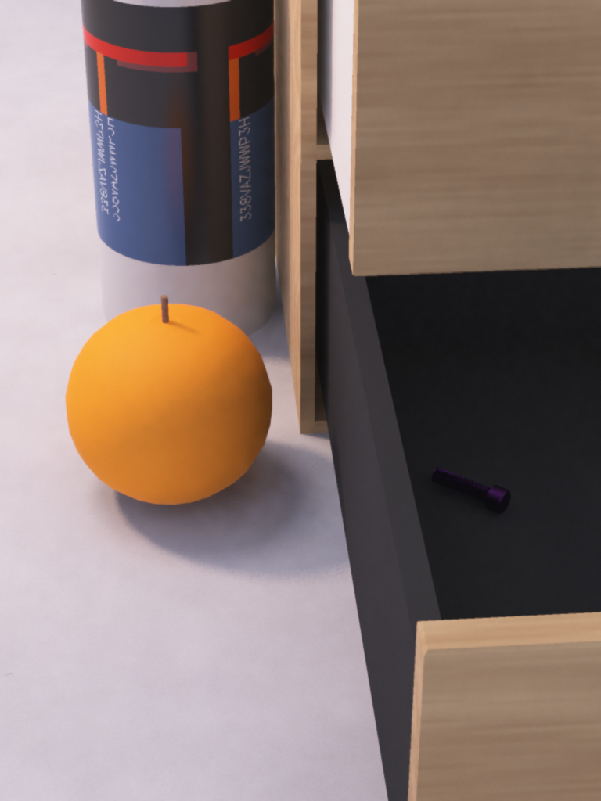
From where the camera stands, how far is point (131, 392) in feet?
1.946

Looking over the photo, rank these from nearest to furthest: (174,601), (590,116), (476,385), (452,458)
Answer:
(590,116), (174,601), (452,458), (476,385)

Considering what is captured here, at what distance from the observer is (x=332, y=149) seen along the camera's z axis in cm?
59.9

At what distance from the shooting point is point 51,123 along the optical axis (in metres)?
0.917

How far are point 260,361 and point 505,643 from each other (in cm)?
24.1

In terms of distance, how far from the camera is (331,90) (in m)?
0.592

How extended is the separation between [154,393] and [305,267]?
0.265 ft

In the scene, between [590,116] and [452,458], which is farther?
[452,458]

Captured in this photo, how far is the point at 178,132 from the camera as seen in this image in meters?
0.672

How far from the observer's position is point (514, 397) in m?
0.680

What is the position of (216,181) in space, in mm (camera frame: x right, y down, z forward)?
(-34, -87, 686)

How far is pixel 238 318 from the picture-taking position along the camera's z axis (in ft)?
2.383

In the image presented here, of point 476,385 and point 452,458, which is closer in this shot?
point 452,458

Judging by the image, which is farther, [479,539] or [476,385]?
[476,385]

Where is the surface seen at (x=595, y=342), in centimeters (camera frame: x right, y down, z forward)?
(12.2, -2.4, 71.5)

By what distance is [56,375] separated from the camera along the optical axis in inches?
27.91

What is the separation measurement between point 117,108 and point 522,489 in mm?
216

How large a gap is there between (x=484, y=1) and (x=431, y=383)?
233mm

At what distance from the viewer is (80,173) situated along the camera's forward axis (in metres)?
0.867

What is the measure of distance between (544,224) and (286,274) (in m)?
0.217

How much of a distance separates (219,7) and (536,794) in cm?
34.4

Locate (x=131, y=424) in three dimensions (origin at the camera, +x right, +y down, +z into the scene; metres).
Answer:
(-0.058, 0.008, 0.593)

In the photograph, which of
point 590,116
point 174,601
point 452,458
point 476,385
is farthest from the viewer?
point 476,385
